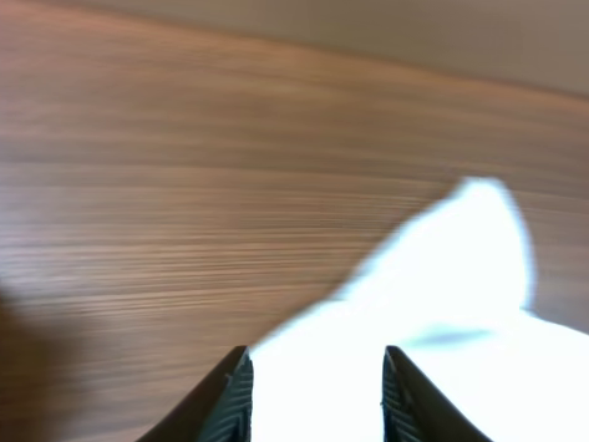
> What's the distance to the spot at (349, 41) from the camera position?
28.5 cm
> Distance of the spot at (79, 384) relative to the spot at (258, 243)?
11.6 cm
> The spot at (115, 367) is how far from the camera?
21.2 cm
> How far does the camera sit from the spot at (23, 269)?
21.5 cm
